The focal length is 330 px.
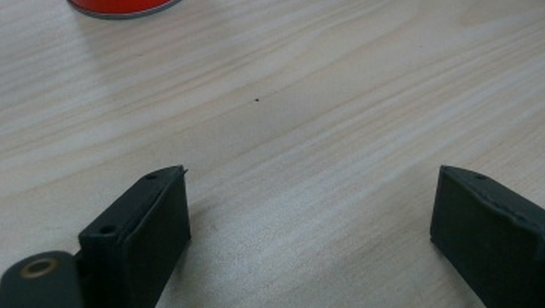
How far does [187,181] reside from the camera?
0.12 m

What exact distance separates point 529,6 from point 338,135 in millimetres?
130

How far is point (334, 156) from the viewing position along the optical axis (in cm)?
12.0

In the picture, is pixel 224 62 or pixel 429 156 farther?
pixel 224 62

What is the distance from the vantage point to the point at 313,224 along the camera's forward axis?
0.351ft

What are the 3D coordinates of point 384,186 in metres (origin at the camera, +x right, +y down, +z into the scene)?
(0.039, 0.011, 0.113)

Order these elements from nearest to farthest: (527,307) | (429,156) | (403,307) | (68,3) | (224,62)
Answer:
(527,307)
(403,307)
(429,156)
(224,62)
(68,3)

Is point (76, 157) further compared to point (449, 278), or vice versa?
point (76, 157)

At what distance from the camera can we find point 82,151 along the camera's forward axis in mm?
122

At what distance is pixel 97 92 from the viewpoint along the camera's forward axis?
136mm

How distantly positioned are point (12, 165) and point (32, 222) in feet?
0.08

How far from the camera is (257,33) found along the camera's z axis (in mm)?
153

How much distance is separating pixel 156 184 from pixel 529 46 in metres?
0.17

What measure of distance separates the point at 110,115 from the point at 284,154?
0.230 feet

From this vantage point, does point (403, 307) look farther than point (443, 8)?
No

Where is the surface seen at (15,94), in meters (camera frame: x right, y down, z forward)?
(-0.104, -0.024, 0.137)

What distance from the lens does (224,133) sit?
0.12 metres

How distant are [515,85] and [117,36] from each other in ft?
0.58

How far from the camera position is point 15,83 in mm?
139

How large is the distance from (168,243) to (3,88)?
4.53 inches

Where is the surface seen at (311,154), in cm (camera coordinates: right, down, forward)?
(1.5, 0.0, 12.0)

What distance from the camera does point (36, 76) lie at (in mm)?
141

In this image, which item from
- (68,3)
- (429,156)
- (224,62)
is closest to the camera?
(429,156)
